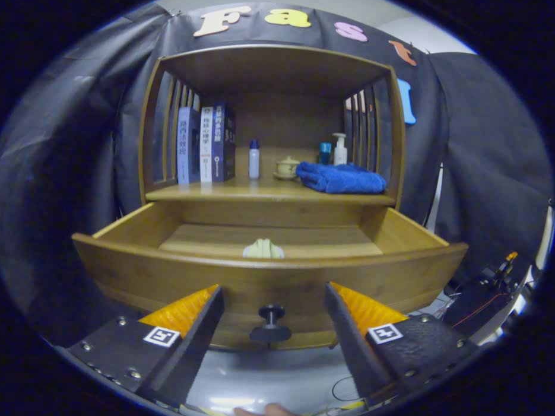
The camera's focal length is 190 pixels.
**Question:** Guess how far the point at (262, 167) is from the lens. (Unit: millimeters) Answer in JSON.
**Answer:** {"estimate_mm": 688}

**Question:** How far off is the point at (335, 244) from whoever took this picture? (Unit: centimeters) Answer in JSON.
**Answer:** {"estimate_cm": 42.6}

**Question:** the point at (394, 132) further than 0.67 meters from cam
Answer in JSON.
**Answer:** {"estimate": false}

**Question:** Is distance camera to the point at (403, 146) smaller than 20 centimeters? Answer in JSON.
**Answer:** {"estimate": false}

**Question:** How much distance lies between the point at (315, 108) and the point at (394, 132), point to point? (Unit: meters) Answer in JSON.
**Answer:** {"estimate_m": 0.390}

